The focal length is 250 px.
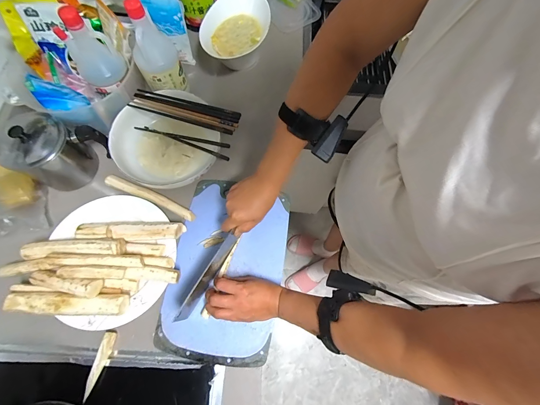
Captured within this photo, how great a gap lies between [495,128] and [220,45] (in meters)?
0.622

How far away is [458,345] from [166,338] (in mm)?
441

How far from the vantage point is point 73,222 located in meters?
0.499

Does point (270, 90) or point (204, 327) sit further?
point (270, 90)

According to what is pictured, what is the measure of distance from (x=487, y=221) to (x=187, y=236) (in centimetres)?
47.0

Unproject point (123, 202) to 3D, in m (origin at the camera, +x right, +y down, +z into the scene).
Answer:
(-0.306, 0.001, 0.526)

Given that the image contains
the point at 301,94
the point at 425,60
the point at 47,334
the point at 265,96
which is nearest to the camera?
the point at 425,60

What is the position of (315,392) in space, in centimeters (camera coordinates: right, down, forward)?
(20.1, 83.6, 110.7)

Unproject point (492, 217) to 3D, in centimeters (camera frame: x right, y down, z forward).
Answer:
(16.8, 1.2, 19.0)

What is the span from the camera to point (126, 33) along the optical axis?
484mm

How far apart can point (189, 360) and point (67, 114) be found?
20.30 inches

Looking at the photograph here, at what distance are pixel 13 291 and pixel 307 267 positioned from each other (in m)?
1.021

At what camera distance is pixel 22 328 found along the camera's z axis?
1.524 ft

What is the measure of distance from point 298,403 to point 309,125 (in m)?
1.209

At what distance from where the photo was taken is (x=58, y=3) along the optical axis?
0.490m

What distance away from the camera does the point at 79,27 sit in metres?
0.422

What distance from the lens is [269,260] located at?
1.690 feet

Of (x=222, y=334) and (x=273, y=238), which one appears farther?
(x=273, y=238)

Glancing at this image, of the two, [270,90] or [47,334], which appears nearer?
[47,334]

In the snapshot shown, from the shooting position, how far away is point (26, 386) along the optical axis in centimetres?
46.1

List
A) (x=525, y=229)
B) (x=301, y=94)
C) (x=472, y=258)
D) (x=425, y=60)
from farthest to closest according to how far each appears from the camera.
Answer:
1. (x=301, y=94)
2. (x=425, y=60)
3. (x=472, y=258)
4. (x=525, y=229)

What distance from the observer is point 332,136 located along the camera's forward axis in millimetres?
387

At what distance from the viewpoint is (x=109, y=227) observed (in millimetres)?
475
